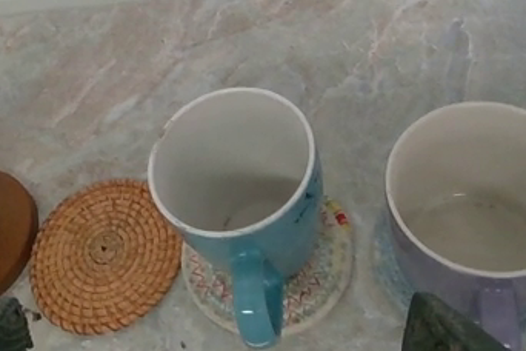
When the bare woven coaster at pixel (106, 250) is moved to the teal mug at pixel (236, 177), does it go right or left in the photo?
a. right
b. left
a.

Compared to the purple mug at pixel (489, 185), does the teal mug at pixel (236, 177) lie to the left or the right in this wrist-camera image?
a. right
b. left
b.

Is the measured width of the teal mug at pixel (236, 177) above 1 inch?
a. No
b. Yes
b.

